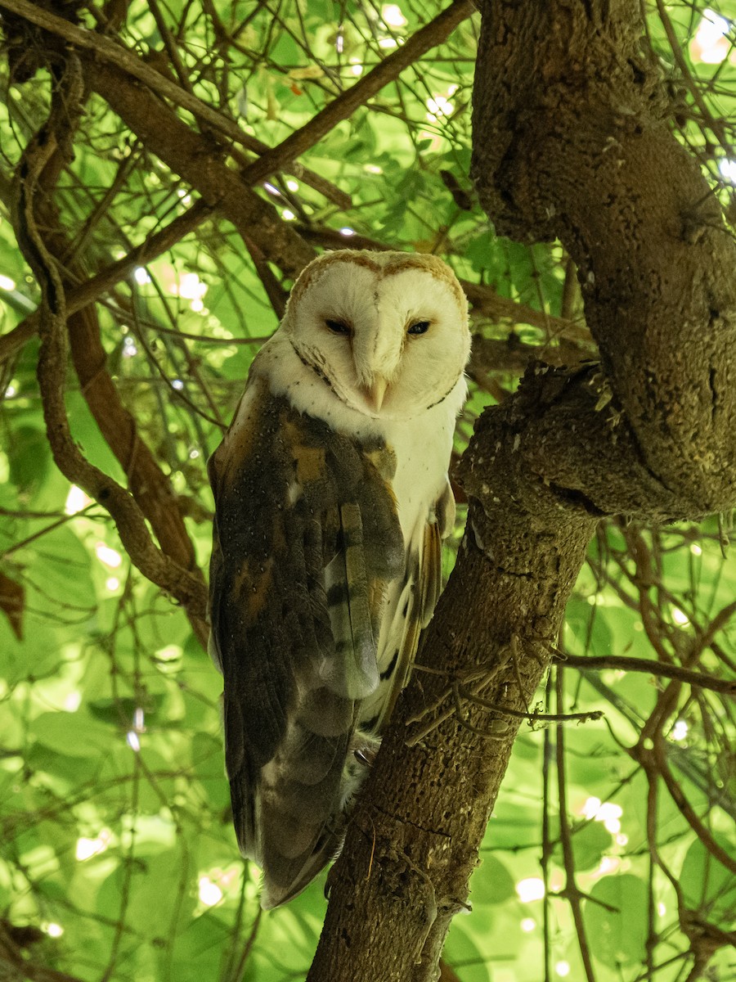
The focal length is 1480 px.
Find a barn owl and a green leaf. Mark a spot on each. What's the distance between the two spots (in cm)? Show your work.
Barn owl: pixel (330, 540), depth ≈ 76.0 cm
Green leaf: pixel (617, 919), depth ≈ 96.2 cm
Gap across the image ≈ 31.2 cm
Depth gap = 96.2 - 76.0 = 20.2 cm
Distance = sqrt(gap across the image^2 + depth gap^2) = sqrt(31.2^2 + 20.2^2) = 37.2 cm
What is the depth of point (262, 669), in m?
0.76
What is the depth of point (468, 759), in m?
0.71
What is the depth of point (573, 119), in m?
0.62
